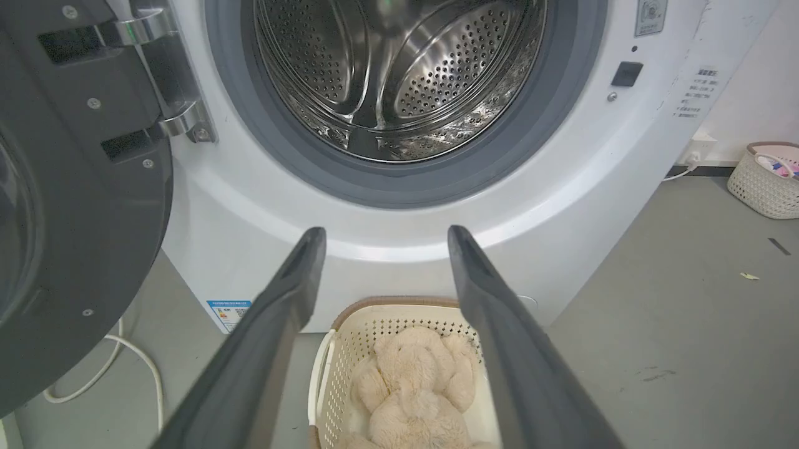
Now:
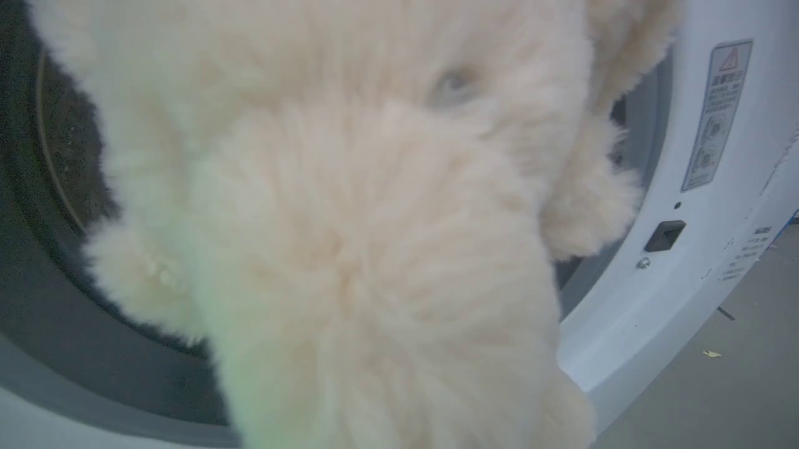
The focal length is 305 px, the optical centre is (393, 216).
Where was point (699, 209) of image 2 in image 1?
[655, 54]
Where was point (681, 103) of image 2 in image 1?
out of view
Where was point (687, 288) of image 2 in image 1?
[650, 120]
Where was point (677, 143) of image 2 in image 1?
out of view
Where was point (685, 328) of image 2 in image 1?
[648, 152]
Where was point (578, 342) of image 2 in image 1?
[569, 162]
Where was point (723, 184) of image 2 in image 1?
[669, 34]
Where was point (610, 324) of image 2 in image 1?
[593, 150]
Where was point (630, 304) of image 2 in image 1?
[608, 133]
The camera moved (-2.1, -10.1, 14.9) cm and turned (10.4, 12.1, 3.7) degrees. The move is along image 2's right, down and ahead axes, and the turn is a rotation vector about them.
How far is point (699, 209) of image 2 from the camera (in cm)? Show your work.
In image 1: (655, 54)
Lens distortion: too large to triangulate
Depth ≈ 17.2 cm
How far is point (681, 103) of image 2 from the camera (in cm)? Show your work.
In image 1: out of view, so can't triangulate
Depth ≈ 12.9 cm
